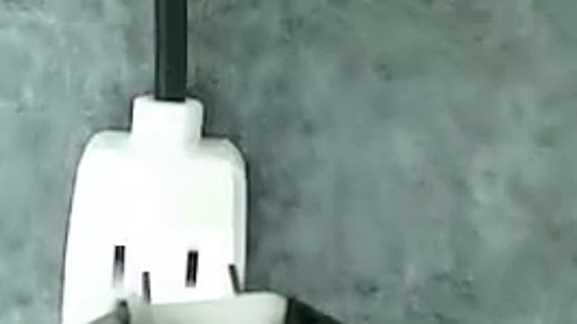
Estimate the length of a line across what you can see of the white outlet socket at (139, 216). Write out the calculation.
Physical size ≈ 2.9 cm
Endpoints: (70, 213), (244, 222)
Size in the image = sqrt((244 - 70)^2 + (222 - 213)^2) = 174 px
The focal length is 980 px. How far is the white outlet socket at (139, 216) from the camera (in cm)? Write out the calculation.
Depth = focal length * physical size / size in the image = 980 * 2.9 / 174 = 16.3 cm
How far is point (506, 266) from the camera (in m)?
0.188
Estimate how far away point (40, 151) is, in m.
0.177
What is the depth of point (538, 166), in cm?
18.3
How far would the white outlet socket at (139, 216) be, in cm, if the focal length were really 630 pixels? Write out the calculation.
Depth = focal length * physical size / size in the image = 630 * 2.9 / 174 = 10.5 cm
